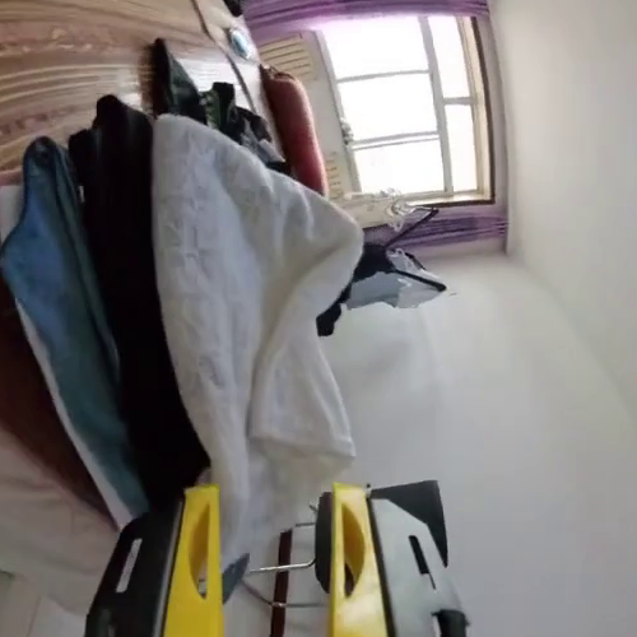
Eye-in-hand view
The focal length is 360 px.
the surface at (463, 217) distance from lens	686 centimeters
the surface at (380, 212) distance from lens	524 centimeters
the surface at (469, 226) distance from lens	692 centimeters
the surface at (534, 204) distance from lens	548 centimeters
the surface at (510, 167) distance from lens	603 centimeters
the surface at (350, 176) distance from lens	680 centimeters
